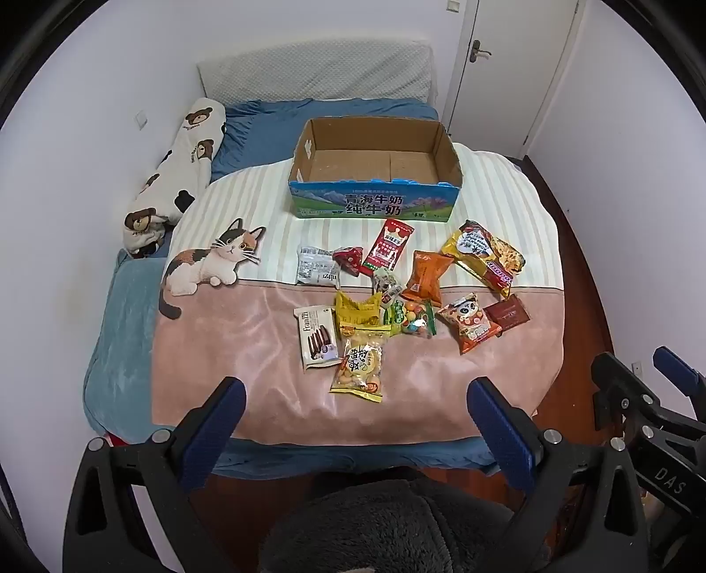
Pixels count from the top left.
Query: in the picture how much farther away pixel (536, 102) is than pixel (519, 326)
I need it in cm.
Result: 92.8
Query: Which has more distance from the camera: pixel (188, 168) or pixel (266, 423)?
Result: pixel (188, 168)
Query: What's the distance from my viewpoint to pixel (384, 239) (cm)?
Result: 52.6
